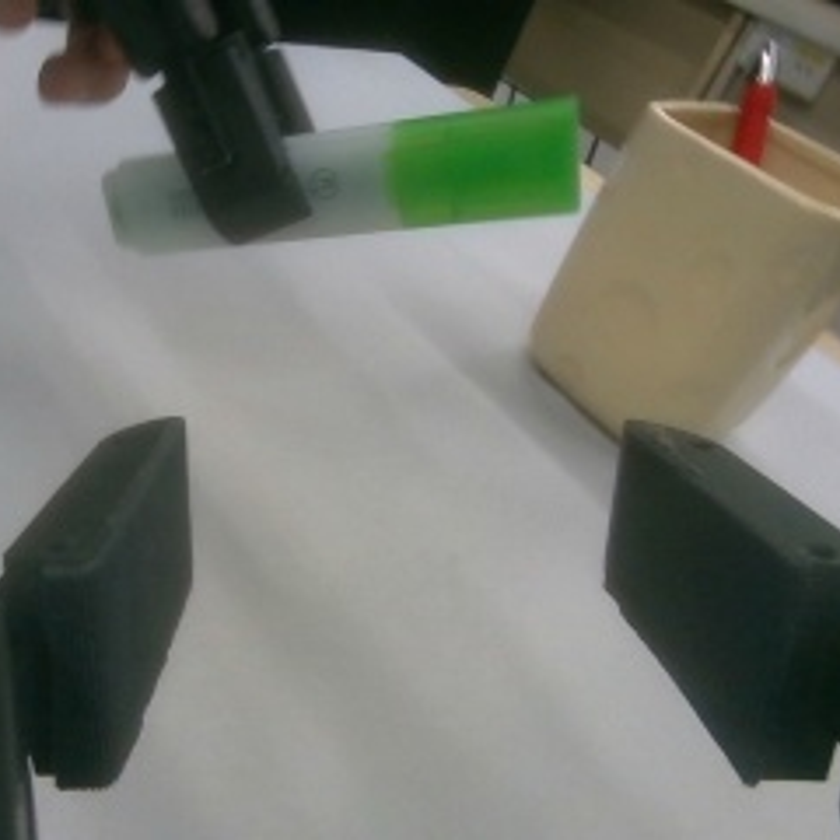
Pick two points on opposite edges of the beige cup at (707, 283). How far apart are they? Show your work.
True span ≈ 9.0 cm
Edge pixels: (589, 220), (811, 340)
Apparent span = sqrt((811 - 589)^2 + (340 - 220)^2) = 252 px
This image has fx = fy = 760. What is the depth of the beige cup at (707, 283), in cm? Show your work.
Depth = focal length * true span / apparent span = 760 * 9.0 / 252 = 27.1 cm
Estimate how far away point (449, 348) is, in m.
0.322
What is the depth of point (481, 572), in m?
0.234
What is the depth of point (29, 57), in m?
0.412
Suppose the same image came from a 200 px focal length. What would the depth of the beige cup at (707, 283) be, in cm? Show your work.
Depth = focal length * true span / apparent span = 200 * 9.0 / 252 = 7.1 cm
